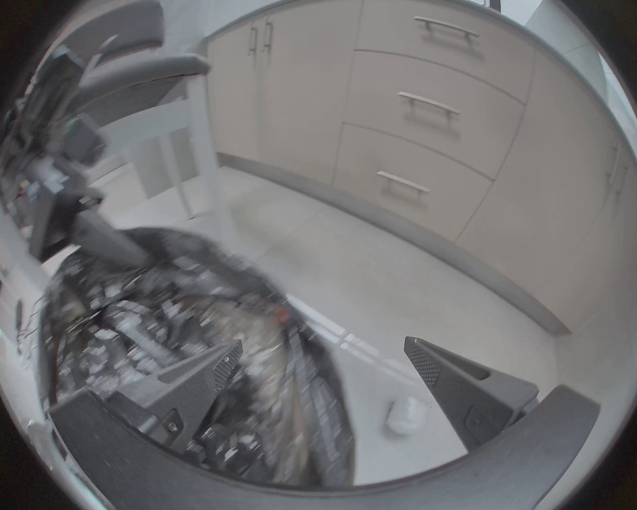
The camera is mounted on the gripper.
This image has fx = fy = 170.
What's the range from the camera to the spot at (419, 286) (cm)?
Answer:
It's 46.8 cm away.
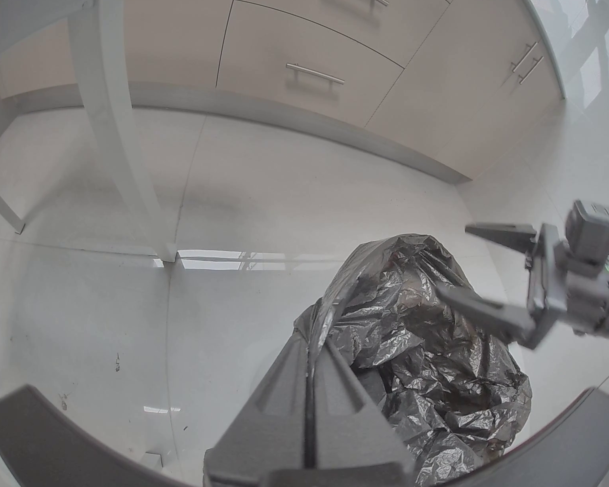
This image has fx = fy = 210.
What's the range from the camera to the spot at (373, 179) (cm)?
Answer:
It's 66.4 cm away.
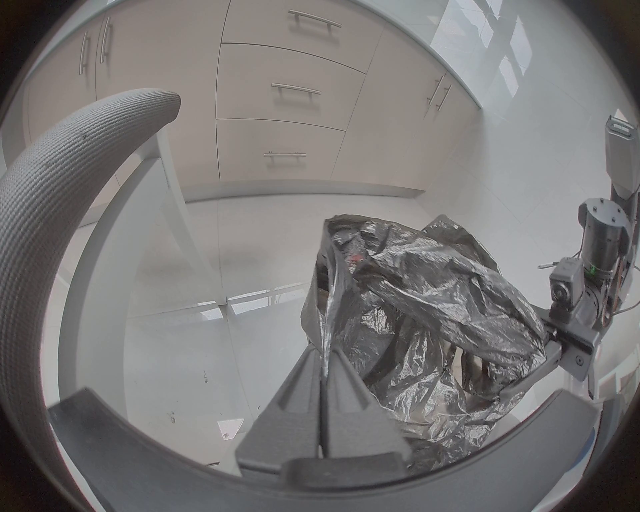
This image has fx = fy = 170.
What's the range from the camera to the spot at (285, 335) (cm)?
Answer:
It's 41.8 cm away.
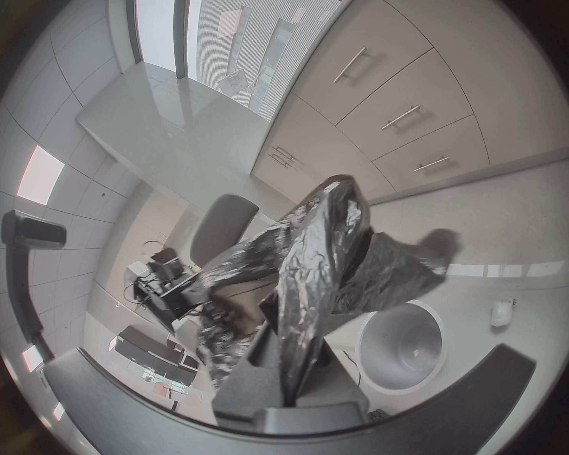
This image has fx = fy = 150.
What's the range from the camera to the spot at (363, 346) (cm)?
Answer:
It's 32.7 cm away.
